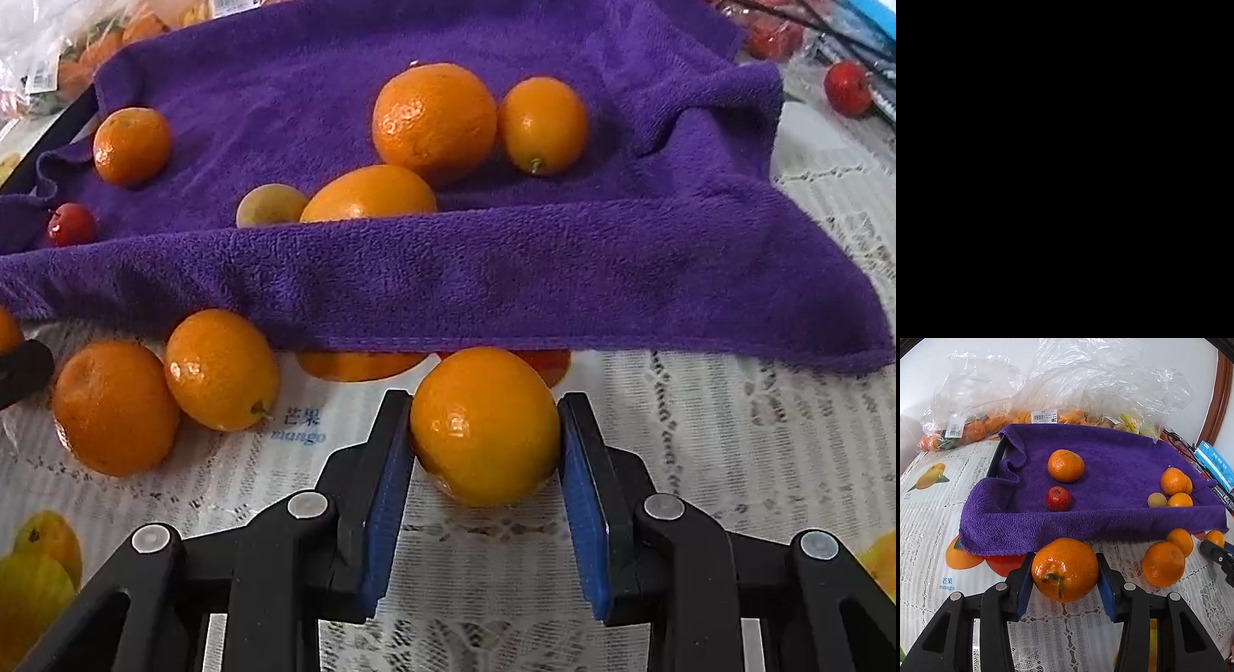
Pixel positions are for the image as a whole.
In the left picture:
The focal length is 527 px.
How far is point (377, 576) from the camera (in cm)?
7.1
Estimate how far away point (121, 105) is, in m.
0.255
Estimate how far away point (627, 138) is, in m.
0.188
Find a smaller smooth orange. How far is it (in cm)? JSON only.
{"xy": [485, 427], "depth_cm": 9.7}
